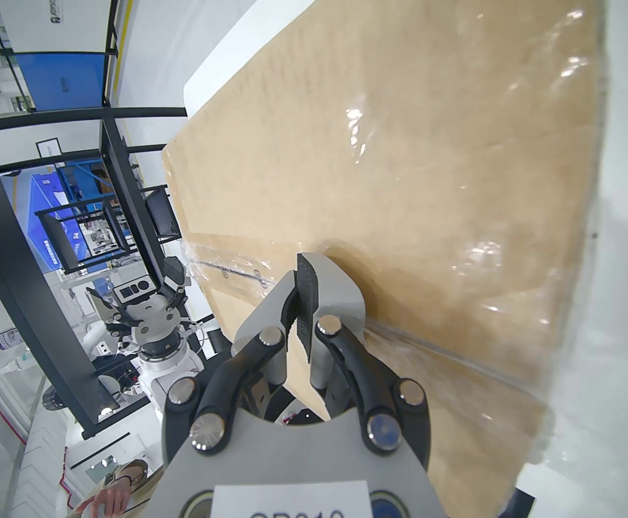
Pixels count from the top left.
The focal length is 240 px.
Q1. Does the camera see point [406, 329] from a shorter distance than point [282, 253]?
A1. yes

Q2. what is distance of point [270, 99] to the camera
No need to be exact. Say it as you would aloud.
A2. fourteen centimetres

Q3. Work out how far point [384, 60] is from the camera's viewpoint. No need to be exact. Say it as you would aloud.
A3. nine centimetres

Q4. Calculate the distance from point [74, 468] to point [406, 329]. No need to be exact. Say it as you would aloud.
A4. five hundred twenty-three centimetres

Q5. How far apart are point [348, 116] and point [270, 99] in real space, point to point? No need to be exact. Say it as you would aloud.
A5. six centimetres

